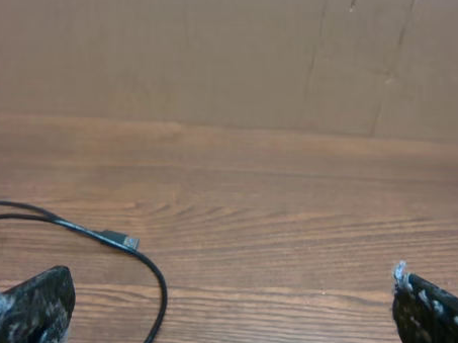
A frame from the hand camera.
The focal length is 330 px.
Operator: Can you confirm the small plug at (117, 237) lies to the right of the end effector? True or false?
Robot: false
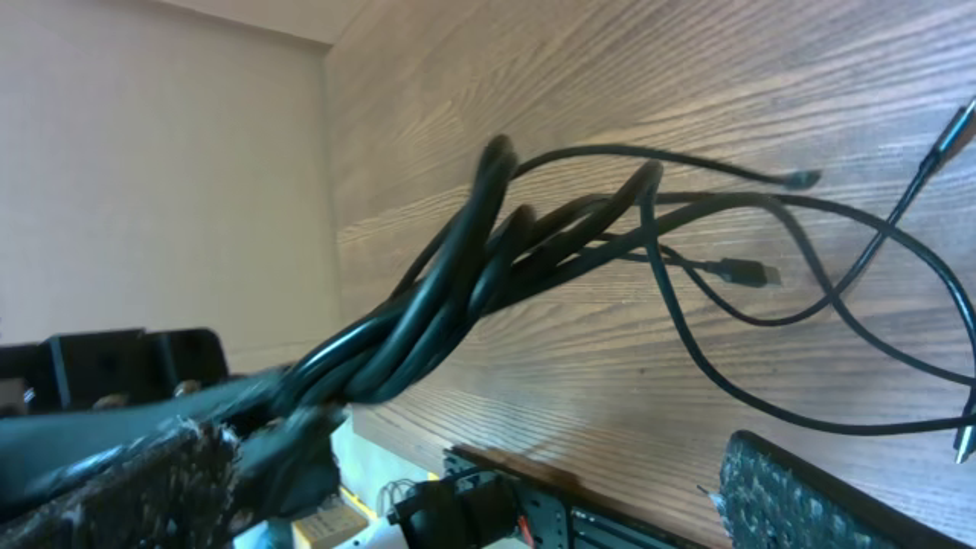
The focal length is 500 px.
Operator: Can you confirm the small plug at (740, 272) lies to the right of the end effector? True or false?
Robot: true
